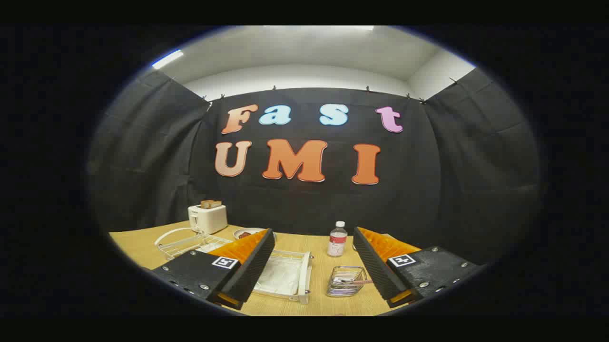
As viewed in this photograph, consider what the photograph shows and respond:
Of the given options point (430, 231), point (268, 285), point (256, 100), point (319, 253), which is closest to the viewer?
point (268, 285)

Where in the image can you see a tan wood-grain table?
[295, 306]

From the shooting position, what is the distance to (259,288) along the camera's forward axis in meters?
0.280

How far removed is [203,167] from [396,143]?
123.5 cm

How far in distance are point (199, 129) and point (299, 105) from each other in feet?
2.532

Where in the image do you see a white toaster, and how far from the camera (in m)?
(207, 218), 0.548 m

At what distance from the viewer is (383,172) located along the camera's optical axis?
0.777 meters

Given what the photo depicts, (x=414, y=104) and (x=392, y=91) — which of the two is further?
(x=392, y=91)

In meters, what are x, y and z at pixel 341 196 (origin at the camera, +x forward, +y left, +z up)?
(0.790, -0.169, -0.114)

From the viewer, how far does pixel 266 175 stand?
838mm

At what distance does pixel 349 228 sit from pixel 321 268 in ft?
1.216

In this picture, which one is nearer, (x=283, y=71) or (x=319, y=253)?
(x=319, y=253)

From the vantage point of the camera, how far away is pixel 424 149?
0.740 m

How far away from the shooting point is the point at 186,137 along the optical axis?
2.758 feet

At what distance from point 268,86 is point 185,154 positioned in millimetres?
968

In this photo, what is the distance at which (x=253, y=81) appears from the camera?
45.92 inches

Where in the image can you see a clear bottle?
(337, 239)

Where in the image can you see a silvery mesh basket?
(346,281)

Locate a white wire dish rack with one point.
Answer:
(190, 243)

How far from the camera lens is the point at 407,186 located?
2.470 feet

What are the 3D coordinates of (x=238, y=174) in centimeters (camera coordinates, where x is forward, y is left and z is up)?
(86.2, 42.0, 2.2)

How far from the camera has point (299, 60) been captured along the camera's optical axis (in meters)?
1.139
